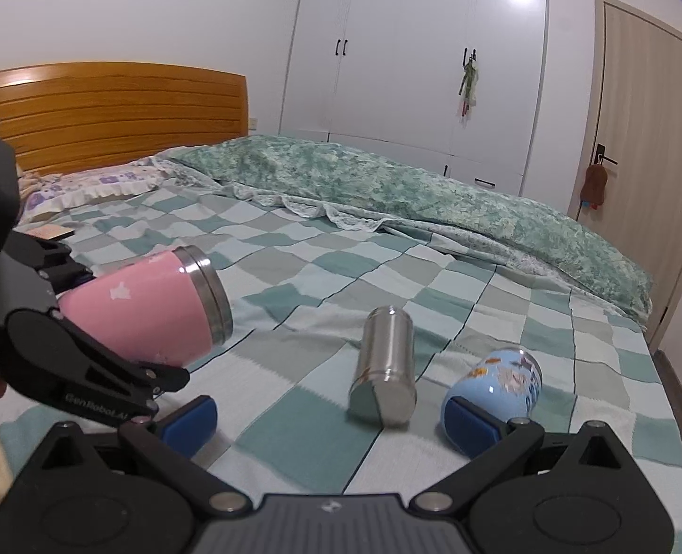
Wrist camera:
- i need the depth for the blue cartoon cup seen at (496, 385)
- I'd say 10.8 inches.
- Please report the distance between the lens and the checked bedspread seen at (312, 447).
- That's 10.6 inches.
- Where along the depth axis is the steel cup seen at (386, 361), counting from the camera?
- Approximately 12.7 inches.
- Given the rolled green quilt seen at (426, 196) and the wooden headboard seen at (95, 112), return the one farther from the camera.
- The wooden headboard is further.
- what depth is the pink cup seen at (152, 315) at
- It's 7.1 inches away.
- Given the spot at pixel (491, 333) and the spot at pixel (578, 130), return the one farther from the camera.
- The farther one is the spot at pixel (578, 130).
- Give me the depth of the spot at pixel (603, 452).
- 2.4 inches or so.
